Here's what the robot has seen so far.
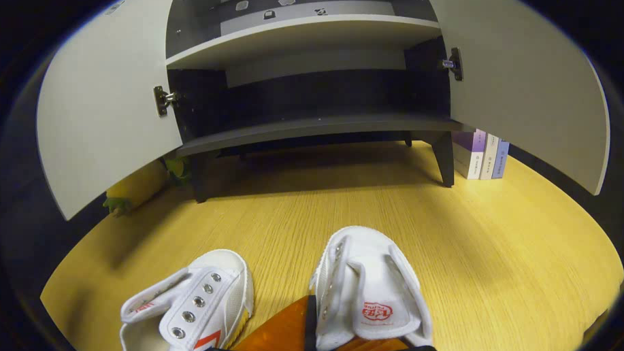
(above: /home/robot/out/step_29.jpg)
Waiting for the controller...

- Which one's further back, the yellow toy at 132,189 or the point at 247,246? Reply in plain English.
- The yellow toy at 132,189 is farther.
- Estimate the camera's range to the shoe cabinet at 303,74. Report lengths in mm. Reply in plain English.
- The shoe cabinet at 303,74 sits about 551 mm away.
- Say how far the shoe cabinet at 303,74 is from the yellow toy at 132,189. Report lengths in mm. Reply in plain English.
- Straight line: 564 mm.
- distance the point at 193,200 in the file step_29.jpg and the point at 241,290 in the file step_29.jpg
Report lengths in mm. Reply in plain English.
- Just about 347 mm.
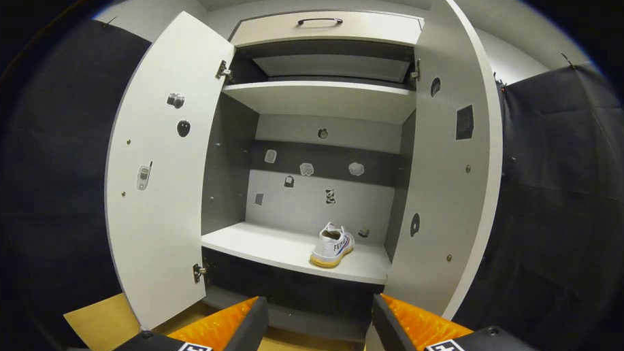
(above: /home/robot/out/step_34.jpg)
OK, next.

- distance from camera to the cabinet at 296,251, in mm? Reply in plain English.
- About 520 mm from the camera.
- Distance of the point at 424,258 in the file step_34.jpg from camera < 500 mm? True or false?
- true
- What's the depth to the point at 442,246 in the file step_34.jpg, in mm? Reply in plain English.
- That's 195 mm.
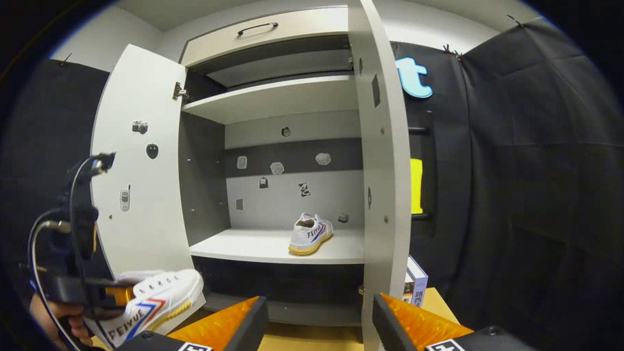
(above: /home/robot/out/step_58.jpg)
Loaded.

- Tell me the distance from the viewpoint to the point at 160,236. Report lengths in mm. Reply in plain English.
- About 406 mm from the camera.
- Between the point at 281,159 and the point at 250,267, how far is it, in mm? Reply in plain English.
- Approximately 495 mm.
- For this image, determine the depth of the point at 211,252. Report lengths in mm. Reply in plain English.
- Approximately 492 mm.
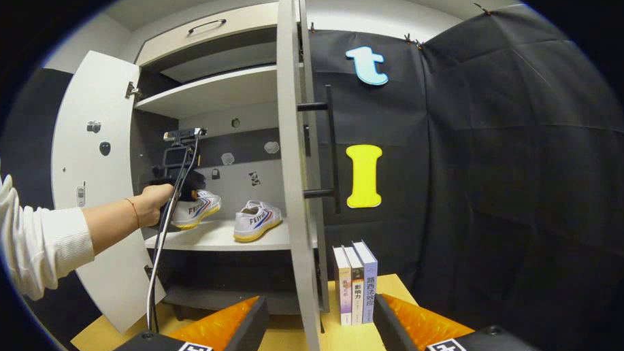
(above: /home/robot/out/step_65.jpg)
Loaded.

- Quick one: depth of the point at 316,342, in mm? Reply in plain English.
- Its depth is about 199 mm.
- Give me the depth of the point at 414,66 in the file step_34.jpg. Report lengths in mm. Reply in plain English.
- It's roughly 481 mm from the lens.
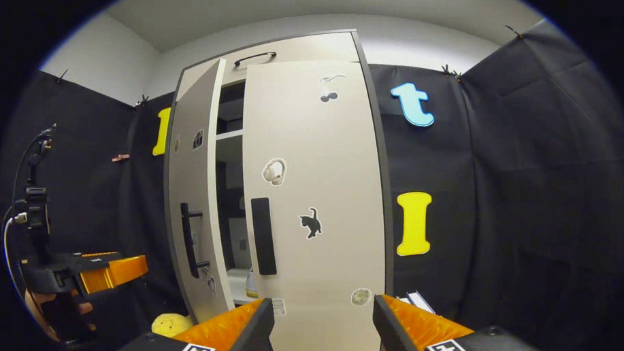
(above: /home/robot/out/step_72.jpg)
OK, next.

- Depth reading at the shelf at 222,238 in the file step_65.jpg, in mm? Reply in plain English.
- Roughly 508 mm.
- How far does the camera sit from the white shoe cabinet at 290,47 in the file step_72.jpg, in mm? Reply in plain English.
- Roughly 499 mm.
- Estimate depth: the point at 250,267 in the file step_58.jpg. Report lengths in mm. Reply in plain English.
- 771 mm.
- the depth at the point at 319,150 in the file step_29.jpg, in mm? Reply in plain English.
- Approximately 611 mm.
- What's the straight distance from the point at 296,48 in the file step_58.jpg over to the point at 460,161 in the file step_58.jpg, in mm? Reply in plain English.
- My estimate is 951 mm.
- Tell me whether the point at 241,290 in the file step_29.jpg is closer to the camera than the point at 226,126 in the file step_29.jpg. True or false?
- true
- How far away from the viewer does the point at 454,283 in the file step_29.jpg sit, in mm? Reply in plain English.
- 159 mm or so.
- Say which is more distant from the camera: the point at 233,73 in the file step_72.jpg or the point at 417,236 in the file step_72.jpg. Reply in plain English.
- The point at 417,236 in the file step_72.jpg is the more distant one.
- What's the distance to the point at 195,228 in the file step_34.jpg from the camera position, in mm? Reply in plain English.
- Roughly 466 mm.
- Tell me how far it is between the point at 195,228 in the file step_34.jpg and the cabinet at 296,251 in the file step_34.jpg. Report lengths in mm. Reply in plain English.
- About 268 mm, straight-line.
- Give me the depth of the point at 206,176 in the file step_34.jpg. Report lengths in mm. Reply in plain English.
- Depth: 514 mm.
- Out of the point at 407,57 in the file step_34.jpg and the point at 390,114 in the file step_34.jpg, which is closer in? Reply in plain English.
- That would be the point at 407,57 in the file step_34.jpg.
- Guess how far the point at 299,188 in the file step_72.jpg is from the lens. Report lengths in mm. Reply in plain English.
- Roughly 409 mm from the viewpoint.
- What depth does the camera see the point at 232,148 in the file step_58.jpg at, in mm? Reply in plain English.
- Approximately 786 mm.
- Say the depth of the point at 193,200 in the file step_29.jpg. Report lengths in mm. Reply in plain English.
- 437 mm, roughly.
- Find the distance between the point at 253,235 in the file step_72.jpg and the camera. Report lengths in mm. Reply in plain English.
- Looks like 384 mm.
